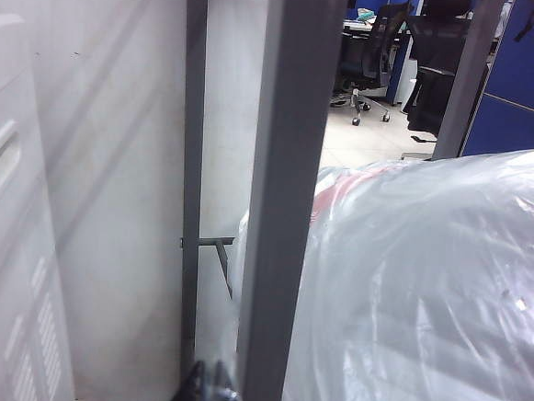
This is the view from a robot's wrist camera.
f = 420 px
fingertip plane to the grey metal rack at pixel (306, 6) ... 70 mm
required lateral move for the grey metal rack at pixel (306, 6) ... right
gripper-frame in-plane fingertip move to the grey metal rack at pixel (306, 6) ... 25 mm to the right, 66 mm up
